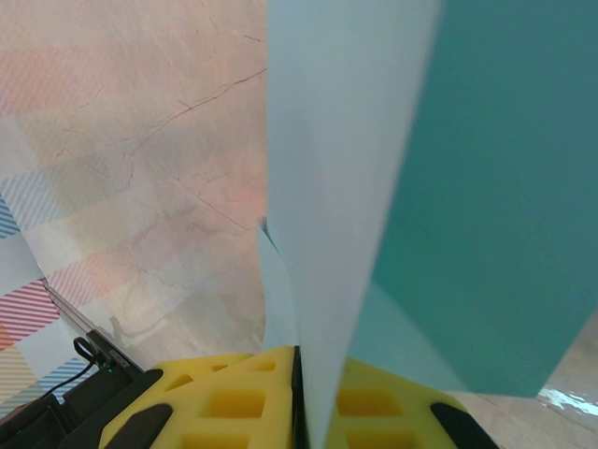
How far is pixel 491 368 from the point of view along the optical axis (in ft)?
0.31

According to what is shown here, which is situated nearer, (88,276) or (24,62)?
(24,62)

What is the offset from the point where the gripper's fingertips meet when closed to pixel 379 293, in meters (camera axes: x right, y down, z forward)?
(0.022, -0.016, 0.010)

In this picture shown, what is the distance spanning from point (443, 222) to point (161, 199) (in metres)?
0.15

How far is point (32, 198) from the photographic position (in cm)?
39.9

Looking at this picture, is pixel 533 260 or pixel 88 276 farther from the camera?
pixel 88 276

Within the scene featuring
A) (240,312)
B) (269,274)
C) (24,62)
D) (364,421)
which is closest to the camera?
(364,421)

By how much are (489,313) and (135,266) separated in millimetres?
235

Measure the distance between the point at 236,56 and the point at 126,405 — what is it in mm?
125

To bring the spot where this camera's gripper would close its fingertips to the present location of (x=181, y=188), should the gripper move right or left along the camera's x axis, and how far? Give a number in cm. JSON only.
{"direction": "left", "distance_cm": 5.4}

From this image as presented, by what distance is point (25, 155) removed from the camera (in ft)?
1.11

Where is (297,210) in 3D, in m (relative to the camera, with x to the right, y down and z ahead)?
(0.001, -0.005, 0.117)

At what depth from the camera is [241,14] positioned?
105 mm

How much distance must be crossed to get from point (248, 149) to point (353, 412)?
3.51 inches

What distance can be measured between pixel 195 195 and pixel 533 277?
131 millimetres

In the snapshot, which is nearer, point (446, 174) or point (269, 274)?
point (446, 174)

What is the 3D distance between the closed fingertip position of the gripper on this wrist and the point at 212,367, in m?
0.06

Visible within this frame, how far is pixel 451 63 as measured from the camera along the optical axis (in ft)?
0.22

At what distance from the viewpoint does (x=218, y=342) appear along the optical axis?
0.22m

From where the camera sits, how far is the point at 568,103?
0.06 meters

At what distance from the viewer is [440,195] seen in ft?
0.27

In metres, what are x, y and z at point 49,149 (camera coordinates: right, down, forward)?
(-0.190, -0.059, 0.281)

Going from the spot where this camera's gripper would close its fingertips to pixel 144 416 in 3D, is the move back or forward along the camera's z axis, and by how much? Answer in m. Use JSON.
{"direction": "back", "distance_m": 0.034}

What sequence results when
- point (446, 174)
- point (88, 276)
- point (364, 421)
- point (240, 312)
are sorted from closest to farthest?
point (364, 421) → point (446, 174) → point (240, 312) → point (88, 276)

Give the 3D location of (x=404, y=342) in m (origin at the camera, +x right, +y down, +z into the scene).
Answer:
(0.032, 0.034, 0.107)

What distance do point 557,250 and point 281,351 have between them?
0.202ft

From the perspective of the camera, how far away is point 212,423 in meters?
0.06
